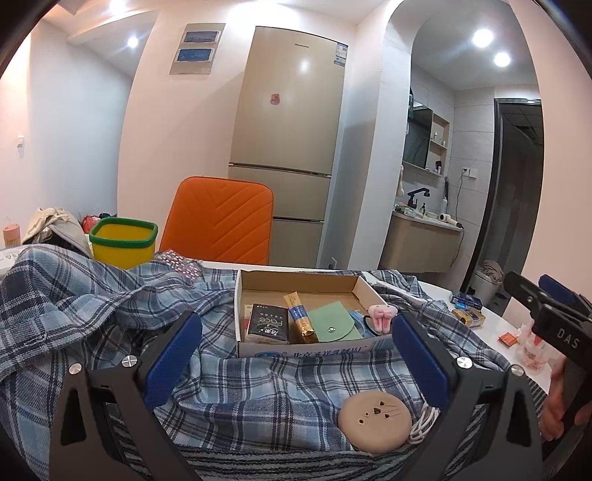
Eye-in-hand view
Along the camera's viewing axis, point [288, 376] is 235 mm out.
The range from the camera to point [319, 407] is 177 mm.
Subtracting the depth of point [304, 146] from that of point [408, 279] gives -516 mm.
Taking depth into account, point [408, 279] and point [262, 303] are 376 mm apart.
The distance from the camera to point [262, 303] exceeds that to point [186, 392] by 211 mm.
